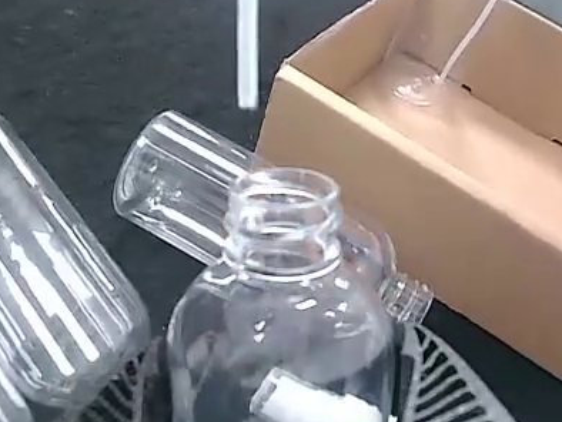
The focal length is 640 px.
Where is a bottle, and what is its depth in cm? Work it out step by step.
Location: (280, 344)
Edge pixels: (171, 382), (391, 382)
Size in the image = 391 − 171 = 220 px
Actual size ≈ 4.0 cm
Depth = focal length × actual size ÷ size in the image = 640 × 4.0 ÷ 220 = 11.6 cm
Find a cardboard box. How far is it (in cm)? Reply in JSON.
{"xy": [539, 191], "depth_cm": 31.3}
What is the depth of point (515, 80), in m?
0.332
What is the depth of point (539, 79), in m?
0.325
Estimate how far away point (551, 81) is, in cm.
32.2
